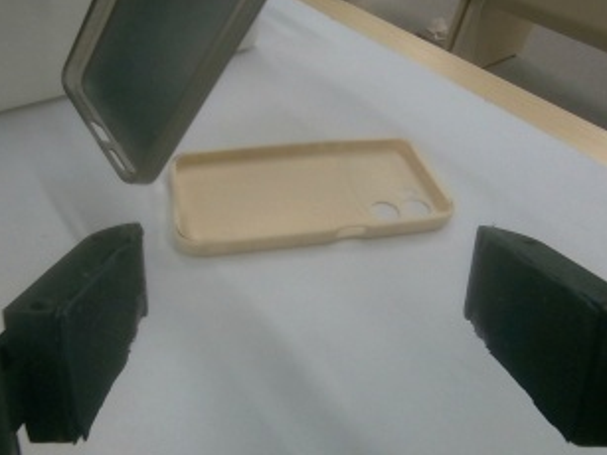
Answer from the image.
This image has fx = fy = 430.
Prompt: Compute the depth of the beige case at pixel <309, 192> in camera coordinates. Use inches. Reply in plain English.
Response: The beige case at pixel <309, 192> lies at roughly 10.7 in from the camera.

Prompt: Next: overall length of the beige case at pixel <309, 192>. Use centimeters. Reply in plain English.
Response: The span of the beige case at pixel <309, 192> along its longest direction is 16.9 cm.

